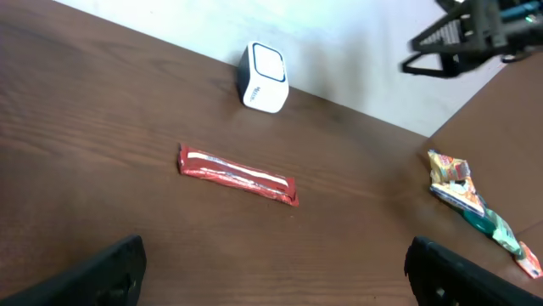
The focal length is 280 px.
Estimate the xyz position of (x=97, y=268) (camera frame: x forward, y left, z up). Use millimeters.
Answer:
(74, 48, -31)

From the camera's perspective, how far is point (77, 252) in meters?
0.23

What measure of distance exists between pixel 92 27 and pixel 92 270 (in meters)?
0.53

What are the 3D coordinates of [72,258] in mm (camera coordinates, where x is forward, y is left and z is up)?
(229, 169, -88)

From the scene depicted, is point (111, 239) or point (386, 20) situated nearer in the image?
point (111, 239)

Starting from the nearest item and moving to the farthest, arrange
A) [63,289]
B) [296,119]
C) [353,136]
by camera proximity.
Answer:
1. [63,289]
2. [296,119]
3. [353,136]

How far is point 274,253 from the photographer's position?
335mm

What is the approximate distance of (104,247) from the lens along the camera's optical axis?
0.25 meters

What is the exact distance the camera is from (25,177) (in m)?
0.25

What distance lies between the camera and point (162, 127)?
0.39 metres

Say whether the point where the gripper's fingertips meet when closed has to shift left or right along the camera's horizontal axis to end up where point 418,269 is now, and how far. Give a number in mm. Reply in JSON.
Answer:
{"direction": "right", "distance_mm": 48}

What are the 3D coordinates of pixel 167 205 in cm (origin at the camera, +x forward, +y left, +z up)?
(30.8, 11.8, -5.8)

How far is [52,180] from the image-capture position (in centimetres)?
26.3

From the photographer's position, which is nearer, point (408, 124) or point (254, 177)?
point (254, 177)

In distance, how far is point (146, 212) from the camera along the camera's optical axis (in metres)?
0.29

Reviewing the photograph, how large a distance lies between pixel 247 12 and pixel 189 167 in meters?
0.37

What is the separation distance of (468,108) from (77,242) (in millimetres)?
1109

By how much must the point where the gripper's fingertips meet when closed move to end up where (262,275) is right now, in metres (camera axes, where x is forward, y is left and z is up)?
(0.212, 0.011, -0.102)

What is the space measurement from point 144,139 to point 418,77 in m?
0.77

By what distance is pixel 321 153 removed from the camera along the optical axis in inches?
22.06

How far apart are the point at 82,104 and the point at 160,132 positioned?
3.85 inches

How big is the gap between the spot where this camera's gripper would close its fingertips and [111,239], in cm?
22.3

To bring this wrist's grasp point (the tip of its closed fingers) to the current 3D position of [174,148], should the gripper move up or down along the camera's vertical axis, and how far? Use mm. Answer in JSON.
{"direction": "up", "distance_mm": 41}

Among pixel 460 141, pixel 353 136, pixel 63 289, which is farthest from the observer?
pixel 460 141

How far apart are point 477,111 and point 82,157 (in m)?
1.08

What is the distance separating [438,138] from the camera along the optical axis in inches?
39.48

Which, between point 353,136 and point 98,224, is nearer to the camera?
point 98,224
